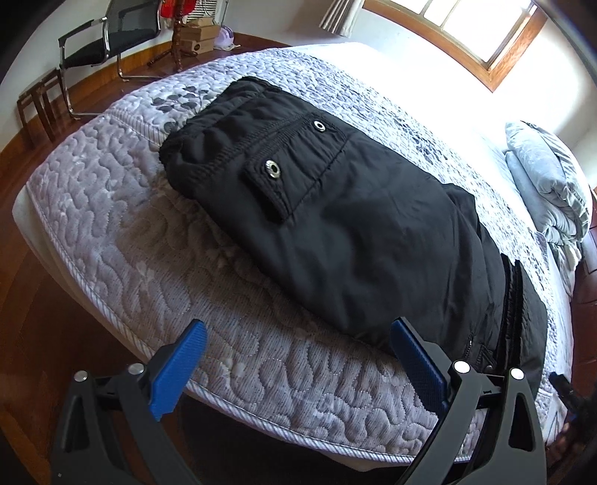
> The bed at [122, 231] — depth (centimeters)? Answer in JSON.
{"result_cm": 14.8}
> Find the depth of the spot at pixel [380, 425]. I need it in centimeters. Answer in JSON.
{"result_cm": 14.8}
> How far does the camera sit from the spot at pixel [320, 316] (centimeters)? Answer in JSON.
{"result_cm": 14.2}
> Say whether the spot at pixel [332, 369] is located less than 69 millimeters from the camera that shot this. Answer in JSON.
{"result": false}
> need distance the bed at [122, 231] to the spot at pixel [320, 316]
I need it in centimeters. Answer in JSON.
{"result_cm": 17.1}
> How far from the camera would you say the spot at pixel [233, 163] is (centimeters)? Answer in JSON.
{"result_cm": 12.0}
